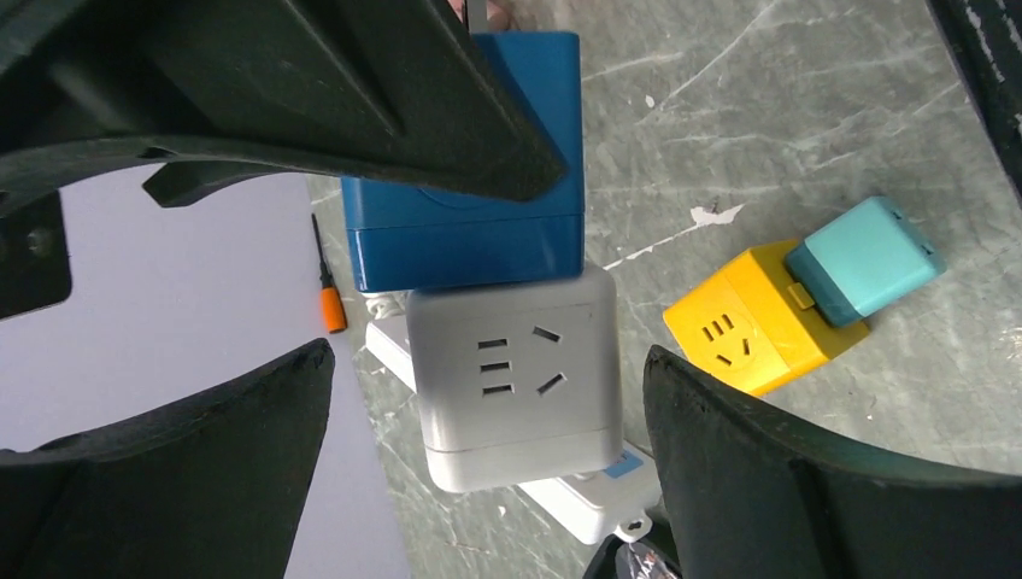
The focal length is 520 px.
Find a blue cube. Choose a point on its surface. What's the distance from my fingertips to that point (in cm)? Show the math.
Where the fingertips would meet: at (488, 354), depth: about 14.9 cm
Blue cube: at (867, 259), depth: about 21.4 cm
Ahead = object depth - fingertip depth = 21.4 - 14.9 = 6.5 cm
Right of the fingertips: about 15.4 cm
Down from the fingertips: about -3.1 cm
Straight-line distance = sqrt(ahead^2 + right^2 + down^2) = sqrt(6.5^2 + 15.4^2 + (-3.1)^2) = 17.0 cm
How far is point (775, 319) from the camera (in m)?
0.227
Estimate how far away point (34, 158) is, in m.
0.091
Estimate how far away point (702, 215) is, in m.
0.310
